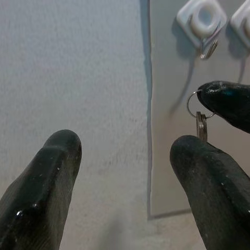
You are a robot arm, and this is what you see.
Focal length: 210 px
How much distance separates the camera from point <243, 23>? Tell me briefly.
About 228 mm.
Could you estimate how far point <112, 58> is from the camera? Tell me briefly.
About 202 mm from the camera.
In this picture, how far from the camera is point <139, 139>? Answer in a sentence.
Its depth is about 224 mm.
